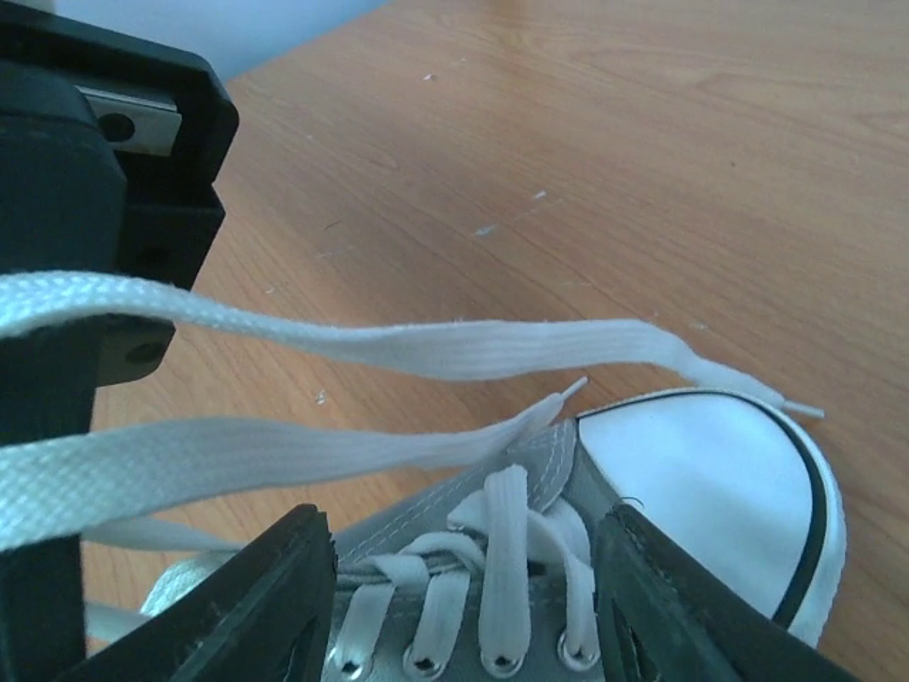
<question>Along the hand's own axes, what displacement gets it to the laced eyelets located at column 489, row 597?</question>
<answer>6 millimeters to the right, 30 millimeters down and 12 millimeters forward</answer>
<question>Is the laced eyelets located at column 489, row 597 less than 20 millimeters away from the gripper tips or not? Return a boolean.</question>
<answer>False</answer>
